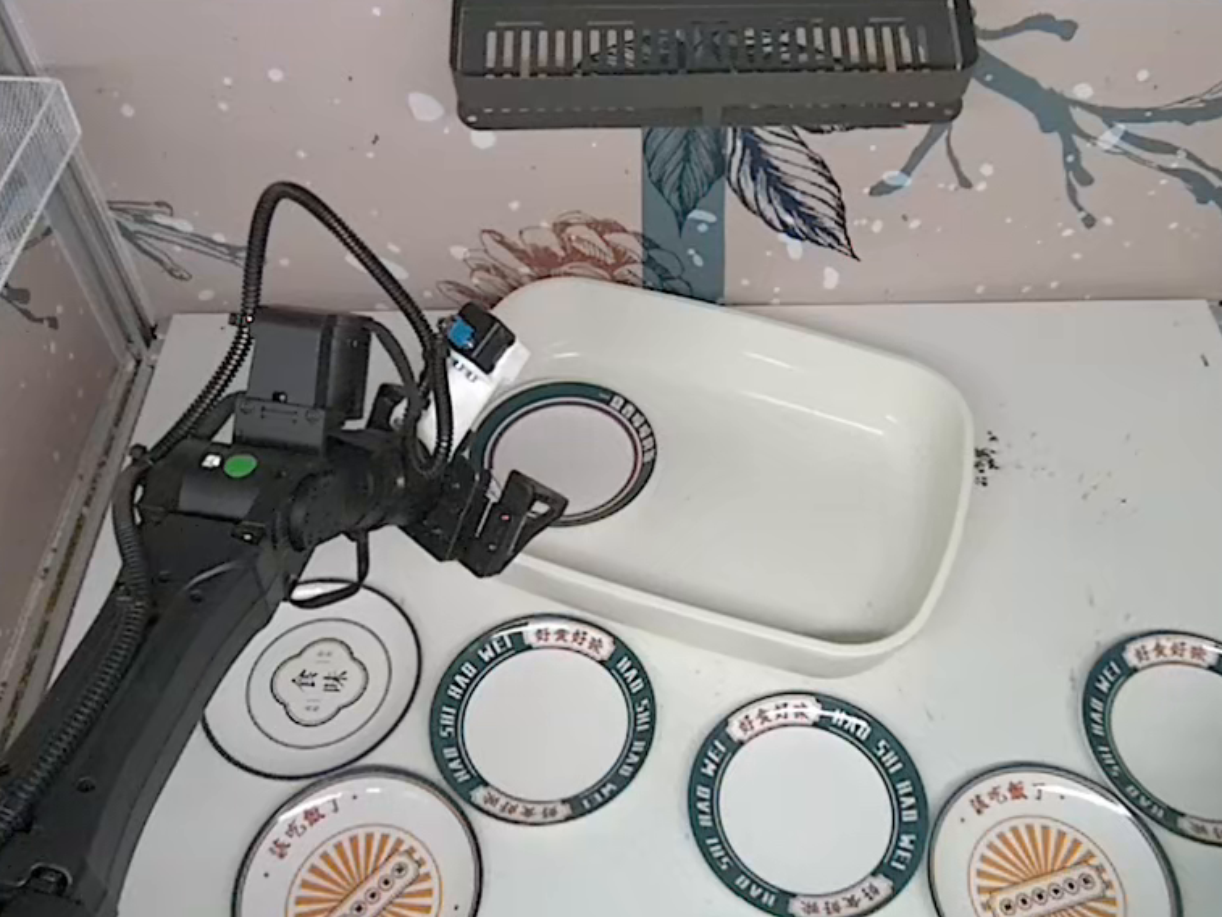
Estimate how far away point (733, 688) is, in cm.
95.7
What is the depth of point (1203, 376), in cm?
119.7
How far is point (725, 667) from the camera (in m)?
0.974
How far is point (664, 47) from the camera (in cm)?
107.5
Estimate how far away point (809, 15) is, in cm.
97.8
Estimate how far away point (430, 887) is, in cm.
85.7
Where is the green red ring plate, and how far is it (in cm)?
(627, 412), 113.0 cm
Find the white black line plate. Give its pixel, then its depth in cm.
(317, 688), 96.4 cm
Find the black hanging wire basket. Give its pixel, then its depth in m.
(536, 31), 0.962 m
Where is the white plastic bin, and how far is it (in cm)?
(811, 507), 106.6 cm
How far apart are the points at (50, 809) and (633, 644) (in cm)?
58.5
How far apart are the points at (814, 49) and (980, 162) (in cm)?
20.6
